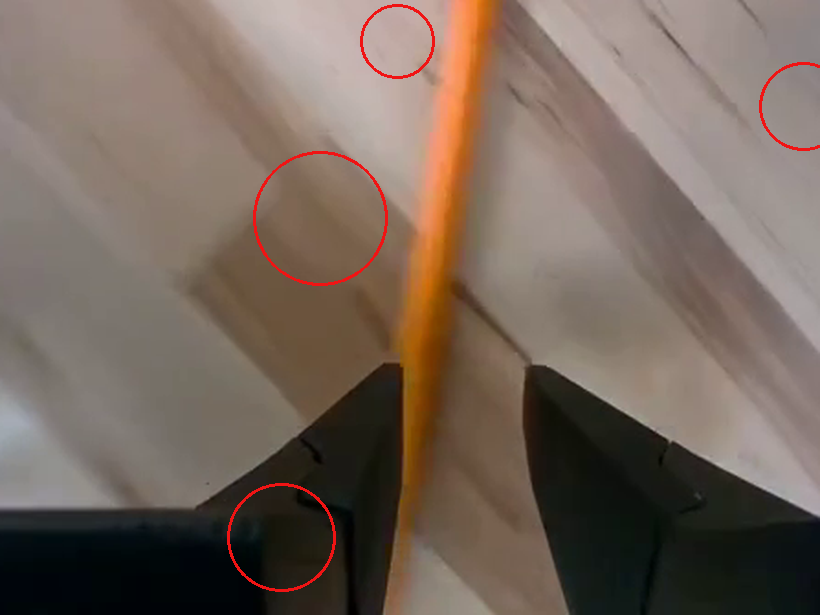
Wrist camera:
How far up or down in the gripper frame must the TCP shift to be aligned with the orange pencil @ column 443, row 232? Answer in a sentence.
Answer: That's 2.6 cm up, gripper frame.
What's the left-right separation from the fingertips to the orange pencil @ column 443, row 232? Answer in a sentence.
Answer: I'd say 0.5 cm to the left.
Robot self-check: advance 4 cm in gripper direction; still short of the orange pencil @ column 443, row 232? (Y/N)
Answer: N
